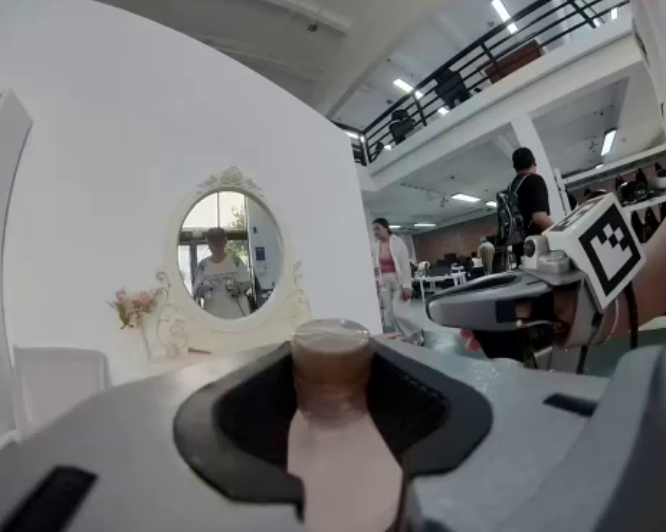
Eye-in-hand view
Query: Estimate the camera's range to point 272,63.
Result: Approx. 133.9 in.
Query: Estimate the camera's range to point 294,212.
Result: Approx. 41.4 in.
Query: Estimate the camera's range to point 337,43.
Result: Approx. 123.6 in.
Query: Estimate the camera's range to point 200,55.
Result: Approx. 31.6 in.
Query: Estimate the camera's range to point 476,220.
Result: Approx. 227.9 in.
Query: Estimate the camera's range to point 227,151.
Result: Approx. 34.4 in.
